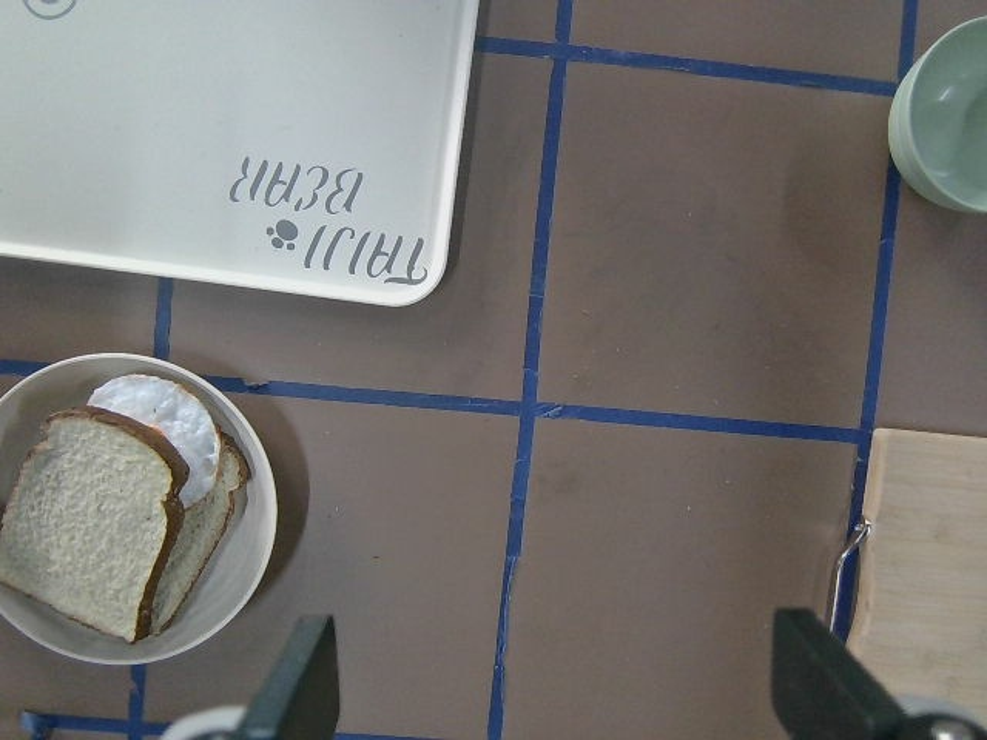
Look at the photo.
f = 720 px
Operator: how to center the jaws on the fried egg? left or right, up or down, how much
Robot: You point straight at the fried egg after moving 23 cm to the left and 1 cm up.
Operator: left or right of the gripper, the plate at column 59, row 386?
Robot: In this image, the plate at column 59, row 386 sits on the gripper's left.
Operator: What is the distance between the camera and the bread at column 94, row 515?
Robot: The distance from the camera to the bread at column 94, row 515 comes out to 44 cm.
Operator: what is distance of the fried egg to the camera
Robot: The fried egg sits 45 cm from the camera.
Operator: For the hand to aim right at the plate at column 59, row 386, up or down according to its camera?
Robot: To point right at the plate at column 59, row 386, the image-frame shift for the gripper is up.
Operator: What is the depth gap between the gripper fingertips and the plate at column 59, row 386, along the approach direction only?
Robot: The axial distance from the jaws to the plate at column 59, row 386 is 30 cm.
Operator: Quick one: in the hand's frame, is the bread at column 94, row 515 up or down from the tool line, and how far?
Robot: The gripper's vertical error to the bread at column 94, row 515, expressed in its own frame, is 6 cm down.
